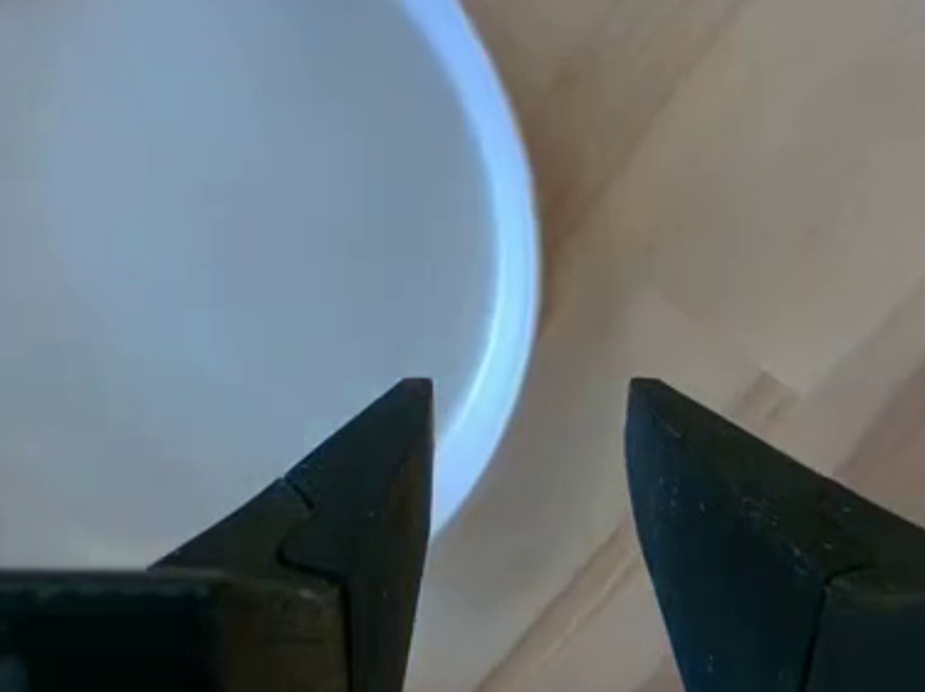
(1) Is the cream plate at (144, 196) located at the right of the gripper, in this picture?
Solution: no
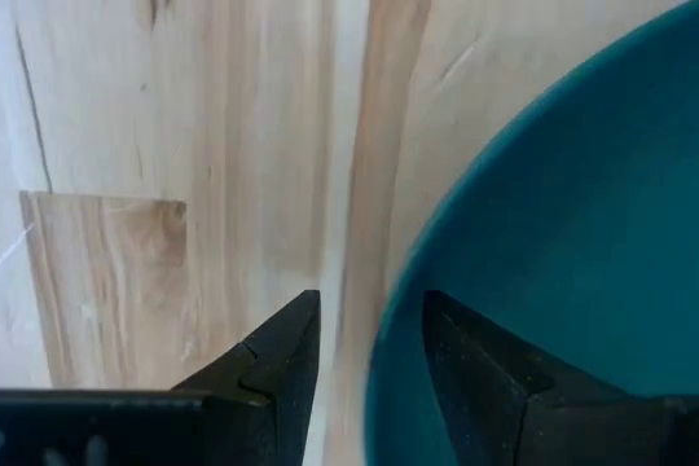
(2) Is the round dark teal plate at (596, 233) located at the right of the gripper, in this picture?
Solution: yes
